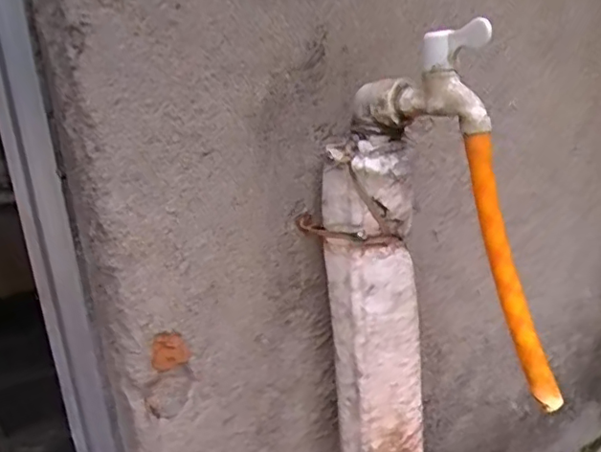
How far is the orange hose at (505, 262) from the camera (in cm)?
42.4
